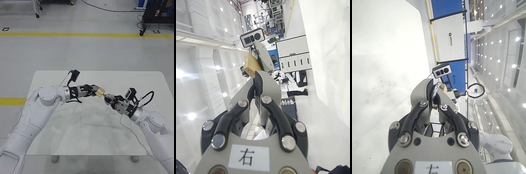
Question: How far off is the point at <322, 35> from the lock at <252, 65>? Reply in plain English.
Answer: 1.2ft or so.

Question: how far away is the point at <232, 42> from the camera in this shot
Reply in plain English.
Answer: The camera is 15.7ft from the point at <232, 42>.

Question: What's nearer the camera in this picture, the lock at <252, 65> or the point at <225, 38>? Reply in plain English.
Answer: The lock at <252, 65>, it seems.

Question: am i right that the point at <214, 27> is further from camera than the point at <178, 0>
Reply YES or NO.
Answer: YES.

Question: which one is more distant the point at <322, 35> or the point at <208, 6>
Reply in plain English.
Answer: The point at <208, 6> lies farther out.

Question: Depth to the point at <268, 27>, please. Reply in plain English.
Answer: That's 19.1ft.

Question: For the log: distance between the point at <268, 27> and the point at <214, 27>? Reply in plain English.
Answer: Roughly 11.4ft in a straight line.

